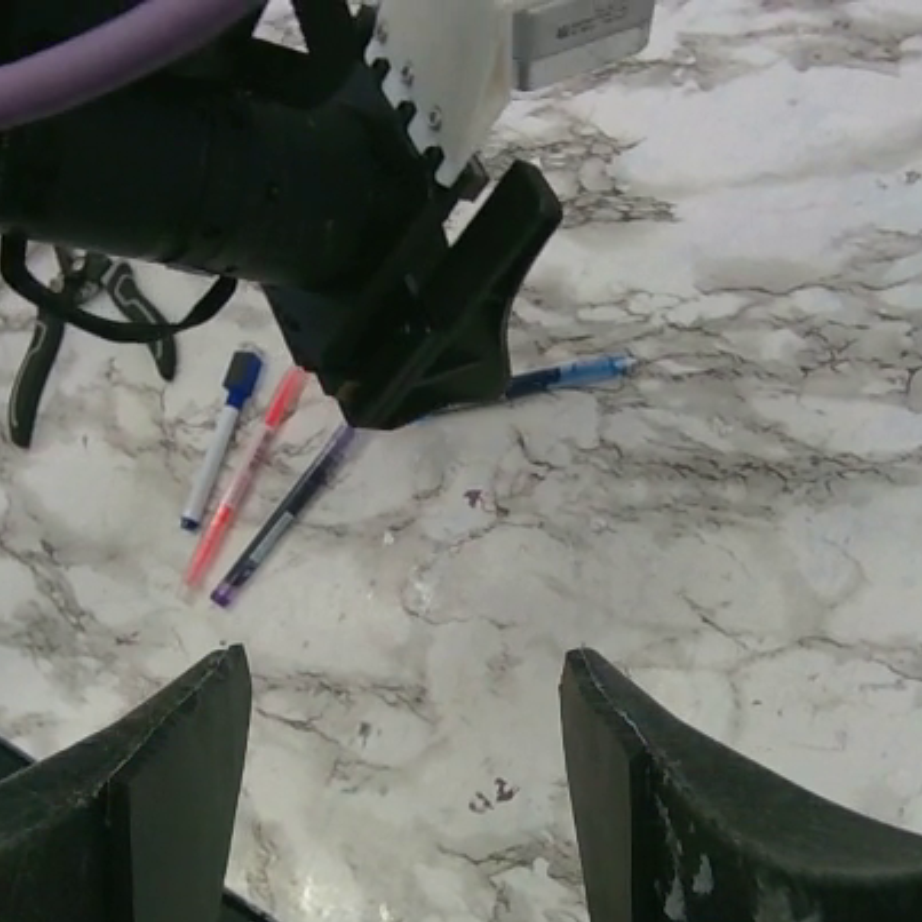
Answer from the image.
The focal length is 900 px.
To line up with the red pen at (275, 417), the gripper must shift left.
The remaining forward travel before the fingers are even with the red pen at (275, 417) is 0.285 meters.
